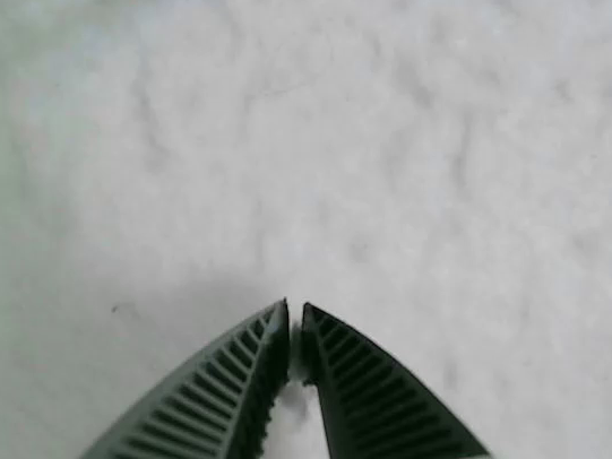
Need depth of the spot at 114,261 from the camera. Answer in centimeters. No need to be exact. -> about 14 cm
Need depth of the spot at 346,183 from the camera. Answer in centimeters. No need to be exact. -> about 14 cm
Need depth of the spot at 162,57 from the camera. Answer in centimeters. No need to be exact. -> about 15 cm
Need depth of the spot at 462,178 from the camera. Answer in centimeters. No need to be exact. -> about 14 cm
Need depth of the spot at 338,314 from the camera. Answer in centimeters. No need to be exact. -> about 14 cm
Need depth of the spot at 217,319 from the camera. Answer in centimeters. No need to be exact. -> about 14 cm
